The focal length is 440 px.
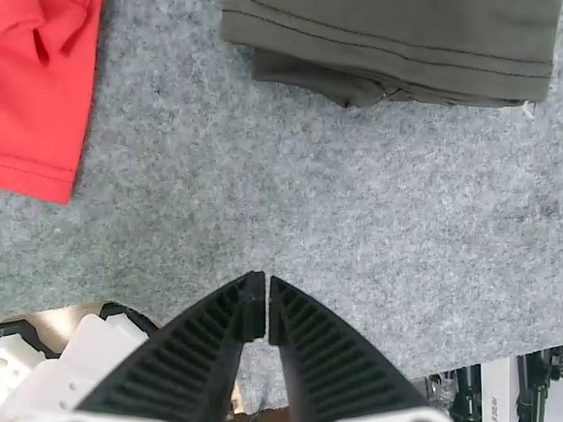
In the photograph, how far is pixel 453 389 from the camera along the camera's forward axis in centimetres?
116.7

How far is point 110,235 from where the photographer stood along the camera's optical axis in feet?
0.767

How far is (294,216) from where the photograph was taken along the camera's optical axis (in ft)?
0.804

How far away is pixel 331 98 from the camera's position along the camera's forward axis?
22.1cm

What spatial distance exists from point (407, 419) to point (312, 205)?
17.3cm

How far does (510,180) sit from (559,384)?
3.301 ft

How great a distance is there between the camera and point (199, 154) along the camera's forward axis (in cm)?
23.0

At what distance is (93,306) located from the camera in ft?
0.803

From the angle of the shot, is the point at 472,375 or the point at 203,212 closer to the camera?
the point at 203,212

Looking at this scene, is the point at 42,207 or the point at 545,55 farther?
the point at 42,207

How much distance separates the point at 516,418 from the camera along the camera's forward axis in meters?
1.041

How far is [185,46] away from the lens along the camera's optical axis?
0.216 m

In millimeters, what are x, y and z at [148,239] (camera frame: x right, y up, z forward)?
(-71, -15, 237)

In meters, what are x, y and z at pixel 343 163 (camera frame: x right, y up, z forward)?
(0.034, 0.027, 0.241)

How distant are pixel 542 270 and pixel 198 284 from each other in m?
0.217

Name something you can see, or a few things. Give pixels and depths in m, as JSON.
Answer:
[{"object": "dark shirt", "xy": [394, 31], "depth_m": 0.203}]

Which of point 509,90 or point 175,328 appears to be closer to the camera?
point 175,328

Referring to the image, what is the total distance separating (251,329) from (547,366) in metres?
1.130
